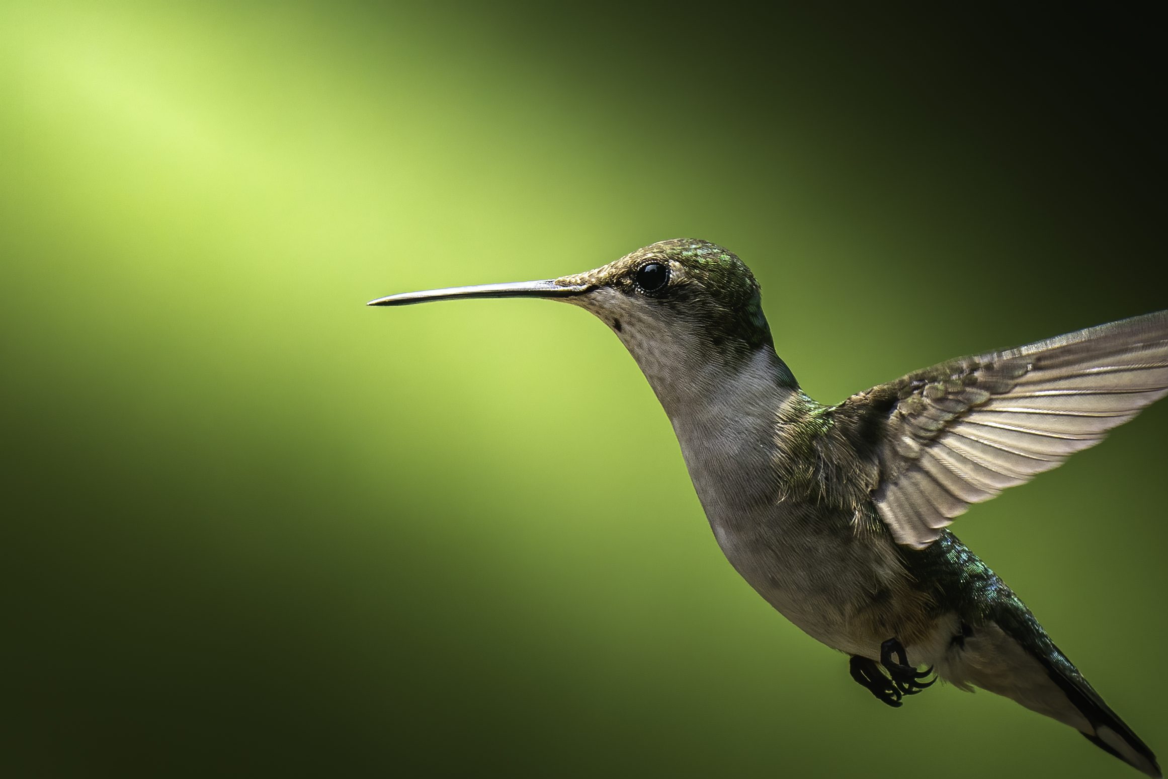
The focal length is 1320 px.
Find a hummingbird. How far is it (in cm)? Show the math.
Location: (887, 467)
Edges: (369, 302), (1155, 757)
Size in the image = sqrt((1155 - 369)**2 + (757 - 302)**2) = 908 px
Physical size ~ 7.9 cm
Depth = focal length * physical size / size in the image = 1320 * 7.9 / 908 = 11.5 cm
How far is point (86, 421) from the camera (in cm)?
16.0
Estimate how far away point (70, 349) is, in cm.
15.9
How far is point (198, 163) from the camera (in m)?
0.17
